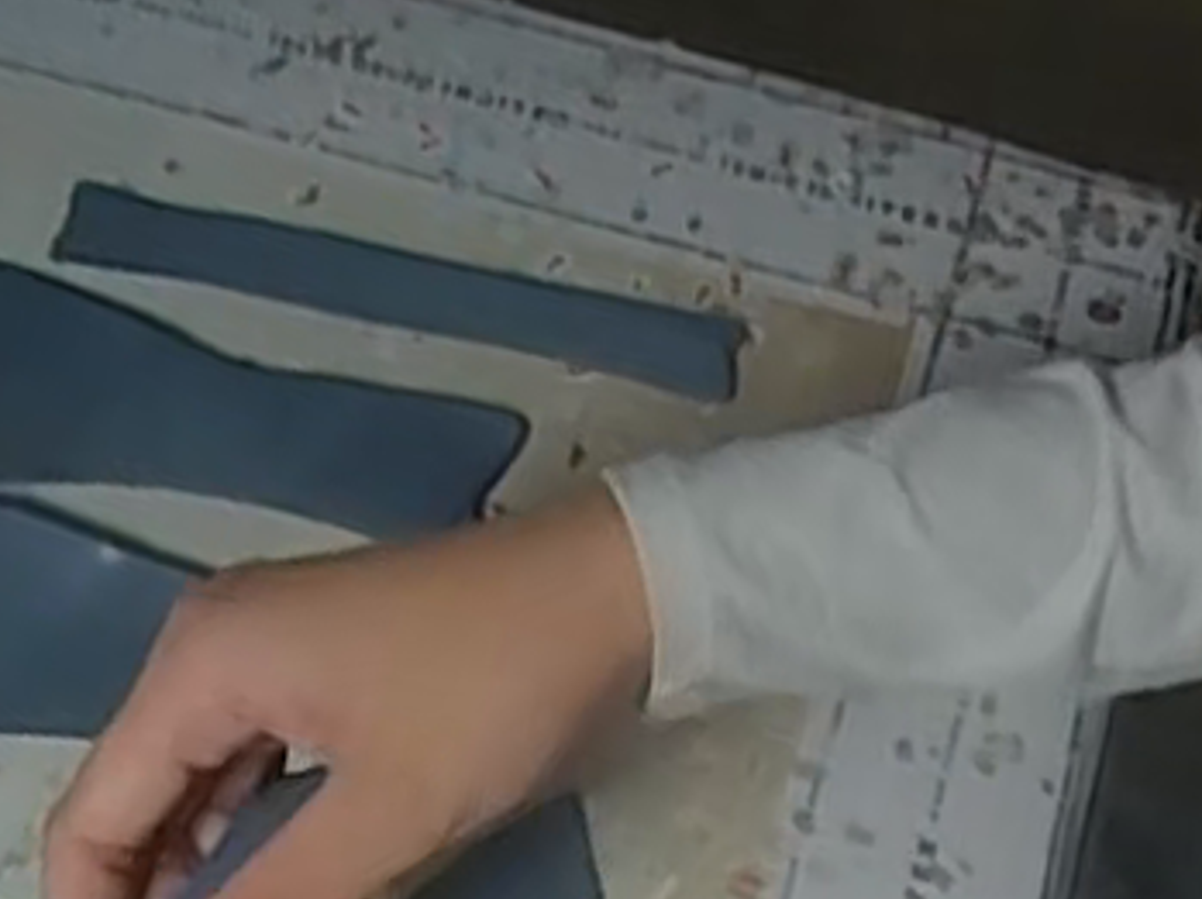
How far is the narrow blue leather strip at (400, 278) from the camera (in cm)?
57.2
